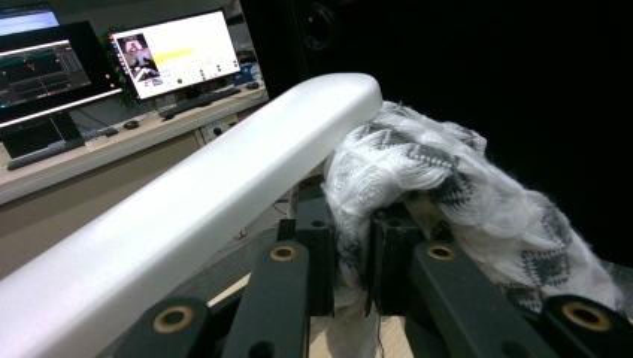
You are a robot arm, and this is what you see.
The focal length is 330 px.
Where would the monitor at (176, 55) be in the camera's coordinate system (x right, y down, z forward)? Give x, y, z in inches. (-29.8, -26.6, 69.1)
